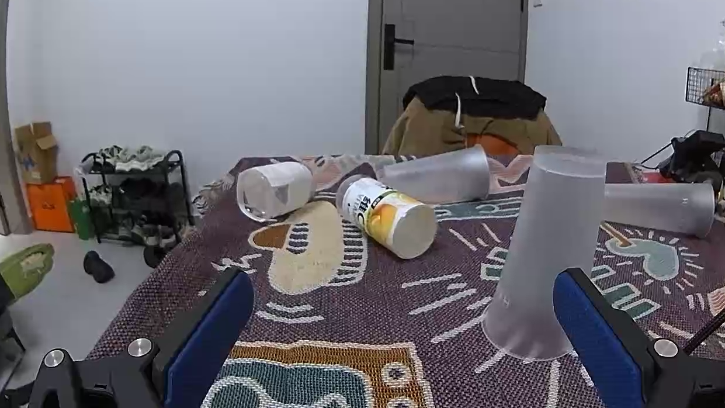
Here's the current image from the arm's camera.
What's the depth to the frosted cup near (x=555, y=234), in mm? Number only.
219
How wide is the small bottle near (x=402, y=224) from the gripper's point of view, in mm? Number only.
57
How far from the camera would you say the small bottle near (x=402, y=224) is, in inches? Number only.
14.3
